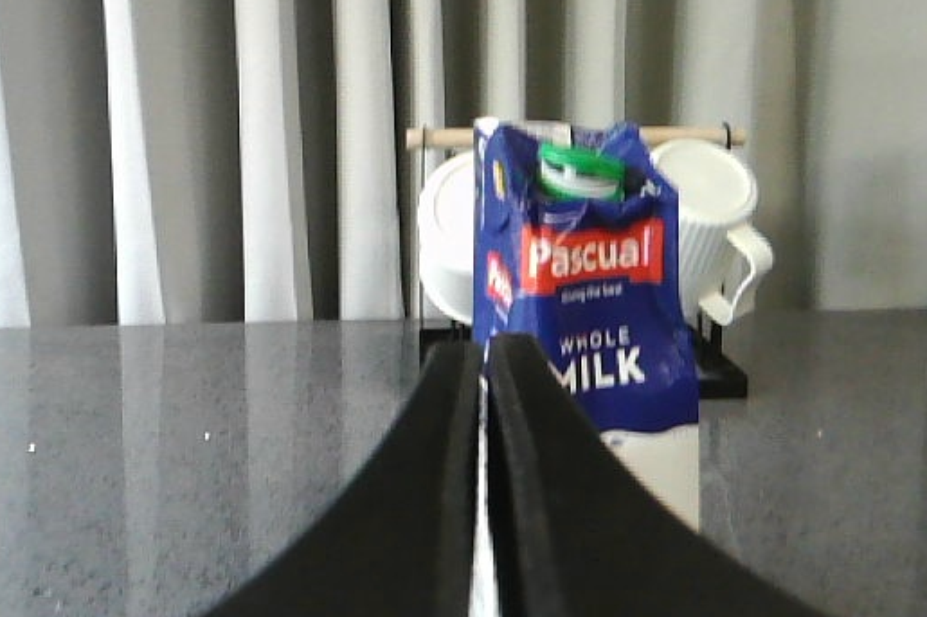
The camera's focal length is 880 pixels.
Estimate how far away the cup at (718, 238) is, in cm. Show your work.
Physical size ≈ 11.9 cm
Edges: (699, 140), (735, 319)
Size in the image = √((735 - 699)² + (319 - 140)²) = 183 px
Distance from the camera = focal length · physical size / size in the image = 880 · 11.9 / 183 = 57.2 cm
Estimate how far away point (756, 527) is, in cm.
43.3
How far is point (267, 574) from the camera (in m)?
0.07
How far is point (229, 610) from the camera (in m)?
0.06
